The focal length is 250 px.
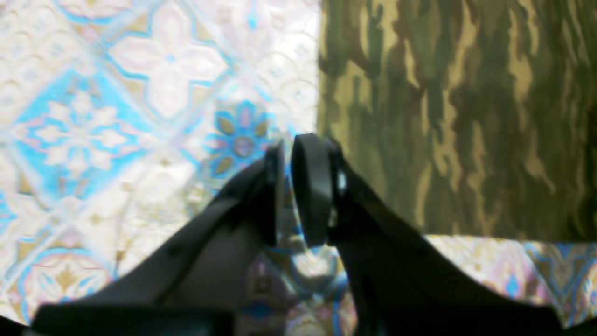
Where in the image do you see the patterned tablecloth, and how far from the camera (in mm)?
(117, 117), 198 mm

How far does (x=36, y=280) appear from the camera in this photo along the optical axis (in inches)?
7.43

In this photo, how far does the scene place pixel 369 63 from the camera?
0.714 ft

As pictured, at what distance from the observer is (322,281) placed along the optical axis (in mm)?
208

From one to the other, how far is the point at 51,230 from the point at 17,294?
0.055 meters

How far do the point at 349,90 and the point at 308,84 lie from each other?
0.035 metres

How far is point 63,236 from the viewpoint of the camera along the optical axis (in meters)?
0.192

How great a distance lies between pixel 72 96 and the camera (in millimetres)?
196

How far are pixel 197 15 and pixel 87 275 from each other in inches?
8.74

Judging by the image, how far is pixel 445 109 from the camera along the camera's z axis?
226 mm

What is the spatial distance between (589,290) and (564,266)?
38 millimetres

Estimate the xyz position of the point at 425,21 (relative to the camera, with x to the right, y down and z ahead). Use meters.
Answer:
(0.108, -0.132, 0.223)

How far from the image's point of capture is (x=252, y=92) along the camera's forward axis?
0.208 metres

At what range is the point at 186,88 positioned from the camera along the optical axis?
20.4cm

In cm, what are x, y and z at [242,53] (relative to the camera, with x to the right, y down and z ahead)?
(-5.0, -9.6, 20.7)
